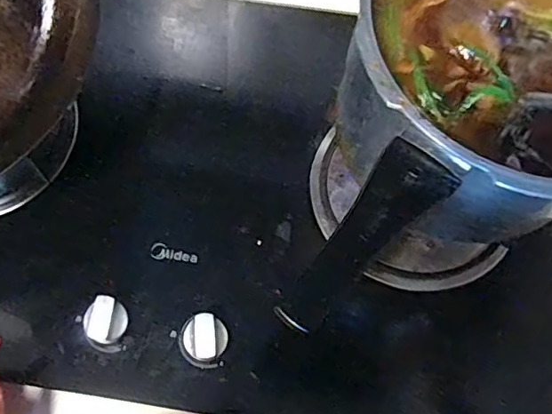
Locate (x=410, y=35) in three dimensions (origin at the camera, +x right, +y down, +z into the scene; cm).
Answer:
(9.0, -11.5, 40.2)

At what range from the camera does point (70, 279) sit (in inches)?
19.94

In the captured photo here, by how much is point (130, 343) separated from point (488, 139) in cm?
33.3

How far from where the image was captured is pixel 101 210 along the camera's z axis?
1.696 ft

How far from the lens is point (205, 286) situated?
19.90 inches

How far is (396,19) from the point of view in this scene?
40.3 cm

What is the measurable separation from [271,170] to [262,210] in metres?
0.04

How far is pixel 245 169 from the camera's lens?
0.54 meters

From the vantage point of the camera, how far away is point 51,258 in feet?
1.68

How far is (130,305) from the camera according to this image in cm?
48.9

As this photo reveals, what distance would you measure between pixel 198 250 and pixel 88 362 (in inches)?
5.70

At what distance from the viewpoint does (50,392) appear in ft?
1.50

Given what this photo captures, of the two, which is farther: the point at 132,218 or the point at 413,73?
the point at 132,218

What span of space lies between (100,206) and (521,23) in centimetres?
37.9

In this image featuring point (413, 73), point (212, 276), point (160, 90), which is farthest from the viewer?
point (160, 90)

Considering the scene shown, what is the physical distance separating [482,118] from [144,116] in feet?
1.02

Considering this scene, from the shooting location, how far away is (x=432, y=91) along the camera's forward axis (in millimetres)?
392

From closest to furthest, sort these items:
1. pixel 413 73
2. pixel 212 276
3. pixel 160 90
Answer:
pixel 413 73 → pixel 212 276 → pixel 160 90

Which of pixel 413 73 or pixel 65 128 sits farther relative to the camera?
pixel 65 128

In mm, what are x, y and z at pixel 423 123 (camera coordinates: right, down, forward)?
(83, -46, 330)

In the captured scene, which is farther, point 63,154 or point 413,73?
point 63,154

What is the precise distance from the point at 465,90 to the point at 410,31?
5.6 centimetres

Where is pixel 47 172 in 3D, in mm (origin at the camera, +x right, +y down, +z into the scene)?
(-224, -32, 520)
